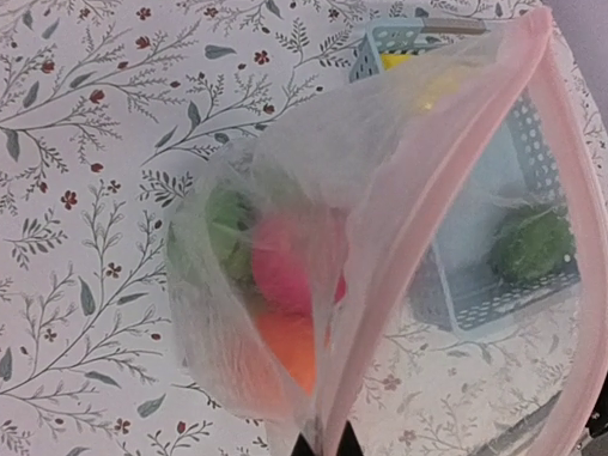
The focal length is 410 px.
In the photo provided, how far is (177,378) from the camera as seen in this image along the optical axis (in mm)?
329

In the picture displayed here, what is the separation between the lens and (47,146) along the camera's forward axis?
336 millimetres

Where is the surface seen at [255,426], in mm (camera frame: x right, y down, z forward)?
(-45, 178, 336)

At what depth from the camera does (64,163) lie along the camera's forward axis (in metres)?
0.338

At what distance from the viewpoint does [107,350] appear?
0.321m

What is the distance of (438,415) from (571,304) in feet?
0.721

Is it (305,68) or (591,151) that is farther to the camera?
(591,151)

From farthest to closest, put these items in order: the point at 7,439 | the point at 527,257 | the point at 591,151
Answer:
the point at 591,151, the point at 527,257, the point at 7,439

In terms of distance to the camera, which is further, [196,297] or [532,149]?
[532,149]

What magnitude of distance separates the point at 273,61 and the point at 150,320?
0.914ft

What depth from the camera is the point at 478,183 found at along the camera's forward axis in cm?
41.5

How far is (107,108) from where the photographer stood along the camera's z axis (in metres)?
0.354

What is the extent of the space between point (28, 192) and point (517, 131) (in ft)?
1.720

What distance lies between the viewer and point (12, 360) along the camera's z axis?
298 mm

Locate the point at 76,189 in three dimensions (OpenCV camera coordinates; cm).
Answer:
(-21.1, -3.5, 33.7)

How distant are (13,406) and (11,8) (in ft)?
1.403

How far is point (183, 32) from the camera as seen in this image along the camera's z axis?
0.383 metres

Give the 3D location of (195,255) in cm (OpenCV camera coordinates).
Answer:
(-9.3, 2.4, 34.3)

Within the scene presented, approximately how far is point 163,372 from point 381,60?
352mm

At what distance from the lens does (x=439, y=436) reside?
1.196 ft

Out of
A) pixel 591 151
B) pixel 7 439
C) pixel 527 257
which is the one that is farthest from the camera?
pixel 591 151

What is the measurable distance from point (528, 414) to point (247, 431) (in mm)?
317

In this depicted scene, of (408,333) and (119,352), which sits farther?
(408,333)
